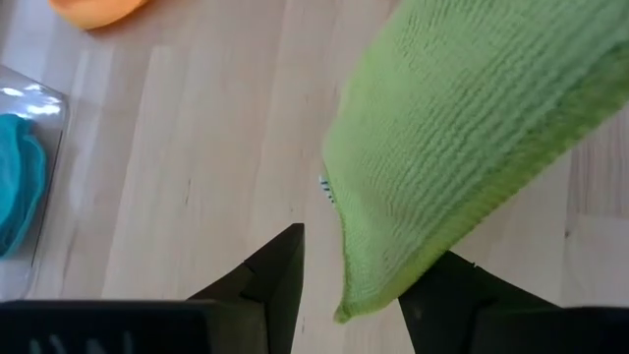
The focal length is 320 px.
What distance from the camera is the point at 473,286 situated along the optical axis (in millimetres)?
62

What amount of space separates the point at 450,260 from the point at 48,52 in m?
0.47

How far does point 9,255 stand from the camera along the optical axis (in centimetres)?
30.3

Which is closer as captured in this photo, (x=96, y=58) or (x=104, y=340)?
(x=104, y=340)

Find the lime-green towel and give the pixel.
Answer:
(462, 128)

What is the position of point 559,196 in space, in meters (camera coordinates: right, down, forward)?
(0.169, 0.011, 0.219)

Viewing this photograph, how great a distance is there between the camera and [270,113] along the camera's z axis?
0.28 meters

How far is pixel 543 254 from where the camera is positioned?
0.715 ft

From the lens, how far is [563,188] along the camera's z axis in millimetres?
219

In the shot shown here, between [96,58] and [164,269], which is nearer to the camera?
[164,269]

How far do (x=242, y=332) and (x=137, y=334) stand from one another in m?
0.01

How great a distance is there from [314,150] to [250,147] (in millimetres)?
59

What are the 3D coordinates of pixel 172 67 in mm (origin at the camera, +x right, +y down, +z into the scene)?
(-143, -111, 312)

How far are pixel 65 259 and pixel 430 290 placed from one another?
0.38m

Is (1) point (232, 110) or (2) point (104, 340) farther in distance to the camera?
(1) point (232, 110)

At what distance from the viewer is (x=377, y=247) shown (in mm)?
94

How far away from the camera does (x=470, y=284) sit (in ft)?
0.20

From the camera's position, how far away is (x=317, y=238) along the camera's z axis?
25.7 centimetres
